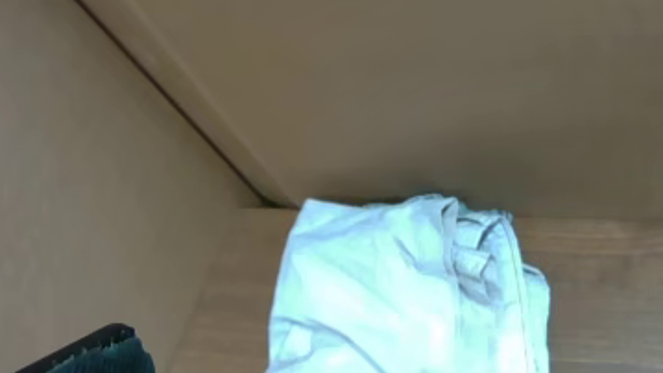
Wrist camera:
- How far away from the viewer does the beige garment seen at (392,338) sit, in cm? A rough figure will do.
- ~56 centimetres
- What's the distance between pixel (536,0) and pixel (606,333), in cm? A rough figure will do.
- ~36 centimetres
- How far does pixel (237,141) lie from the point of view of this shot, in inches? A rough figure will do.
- ~28 inches
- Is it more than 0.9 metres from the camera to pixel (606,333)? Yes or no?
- No
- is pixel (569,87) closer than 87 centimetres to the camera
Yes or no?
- Yes
